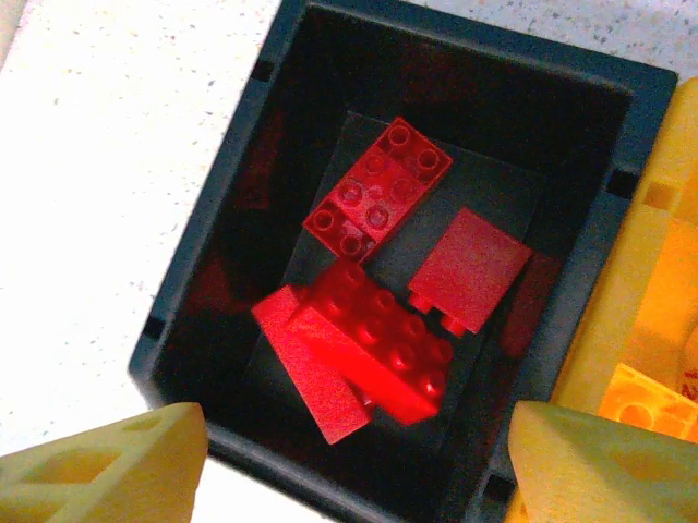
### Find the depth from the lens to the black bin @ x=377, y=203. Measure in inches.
It's roughly 7.2 inches from the lens.

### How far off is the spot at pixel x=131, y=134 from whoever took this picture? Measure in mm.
Looks like 233 millimetres.

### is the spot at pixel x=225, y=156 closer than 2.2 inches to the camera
No

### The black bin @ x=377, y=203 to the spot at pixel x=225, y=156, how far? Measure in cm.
Just about 7.0 centimetres.

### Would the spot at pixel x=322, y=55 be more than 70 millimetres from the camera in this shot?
Yes

